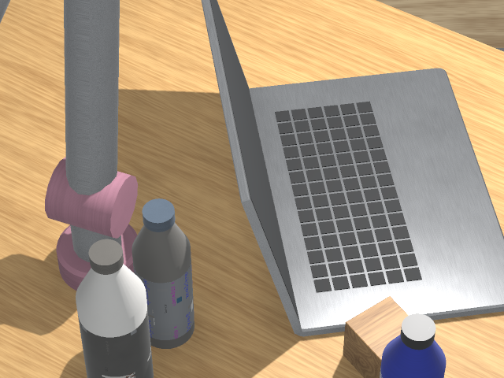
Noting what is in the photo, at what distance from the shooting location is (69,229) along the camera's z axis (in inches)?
60.06

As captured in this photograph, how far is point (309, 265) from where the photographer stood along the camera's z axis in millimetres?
1522

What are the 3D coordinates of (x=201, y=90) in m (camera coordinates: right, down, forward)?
(-0.059, -0.116, 1.713)

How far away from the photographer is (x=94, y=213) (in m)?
1.424

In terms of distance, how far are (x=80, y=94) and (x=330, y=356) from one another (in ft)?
1.196

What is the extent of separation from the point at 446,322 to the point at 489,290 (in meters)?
0.057

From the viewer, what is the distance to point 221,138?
1661mm

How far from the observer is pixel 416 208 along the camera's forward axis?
5.168ft

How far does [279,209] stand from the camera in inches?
61.99

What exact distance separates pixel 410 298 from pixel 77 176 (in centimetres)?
36.3

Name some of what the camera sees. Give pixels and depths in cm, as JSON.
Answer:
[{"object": "laptop", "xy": [361, 192], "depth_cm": 158.9}]

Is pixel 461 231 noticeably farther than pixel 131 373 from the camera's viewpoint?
Yes

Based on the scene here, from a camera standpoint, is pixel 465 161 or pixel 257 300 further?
pixel 465 161

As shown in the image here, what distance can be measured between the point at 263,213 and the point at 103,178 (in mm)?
159

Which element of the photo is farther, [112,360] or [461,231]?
[461,231]

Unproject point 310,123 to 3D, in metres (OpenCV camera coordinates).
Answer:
(0.067, -0.075, 1.660)

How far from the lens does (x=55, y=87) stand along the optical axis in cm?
171.7

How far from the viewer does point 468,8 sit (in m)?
2.501
